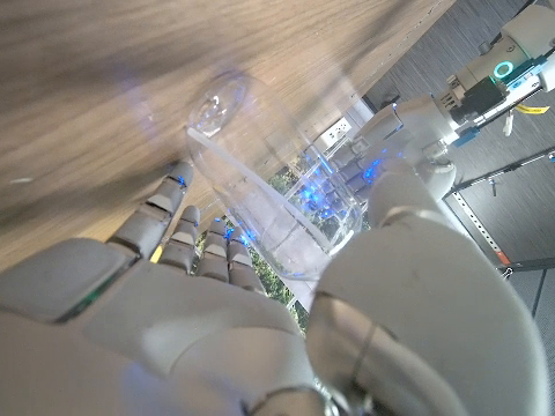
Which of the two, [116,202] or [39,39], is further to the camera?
[116,202]

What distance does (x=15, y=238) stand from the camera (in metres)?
0.11

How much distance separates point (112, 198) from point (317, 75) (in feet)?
0.70

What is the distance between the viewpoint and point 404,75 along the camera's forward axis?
1733 millimetres

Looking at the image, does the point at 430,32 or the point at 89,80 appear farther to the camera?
the point at 430,32

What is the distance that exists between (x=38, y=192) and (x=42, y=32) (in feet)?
0.21

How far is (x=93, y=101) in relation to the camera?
0.08 metres

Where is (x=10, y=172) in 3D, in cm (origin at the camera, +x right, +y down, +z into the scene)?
(-9.0, -1.1, 8.1)

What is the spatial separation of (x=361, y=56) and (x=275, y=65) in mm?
216

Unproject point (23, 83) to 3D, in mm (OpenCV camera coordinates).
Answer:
(-67, -30, 64)

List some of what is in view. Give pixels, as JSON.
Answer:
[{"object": "clear bottle", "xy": [271, 225]}]

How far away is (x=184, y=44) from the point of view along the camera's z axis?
0.315ft

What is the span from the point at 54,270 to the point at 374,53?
1.421 ft

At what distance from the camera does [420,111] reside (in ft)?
1.04

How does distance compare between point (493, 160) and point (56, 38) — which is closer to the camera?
point (56, 38)

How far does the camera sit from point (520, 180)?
1.67 m

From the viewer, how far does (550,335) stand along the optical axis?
146.3 cm

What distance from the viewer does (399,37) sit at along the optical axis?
434 mm
